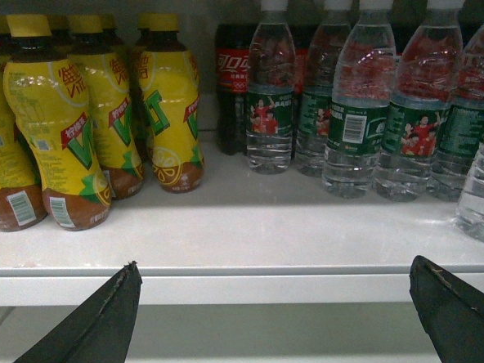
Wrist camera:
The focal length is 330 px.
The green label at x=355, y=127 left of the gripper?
no
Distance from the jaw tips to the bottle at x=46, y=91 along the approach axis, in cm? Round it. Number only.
21
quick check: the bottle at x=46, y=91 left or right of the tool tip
left
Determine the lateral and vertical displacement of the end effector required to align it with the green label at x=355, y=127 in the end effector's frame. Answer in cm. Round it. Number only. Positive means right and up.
12, -4
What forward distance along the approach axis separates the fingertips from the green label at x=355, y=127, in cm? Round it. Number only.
28
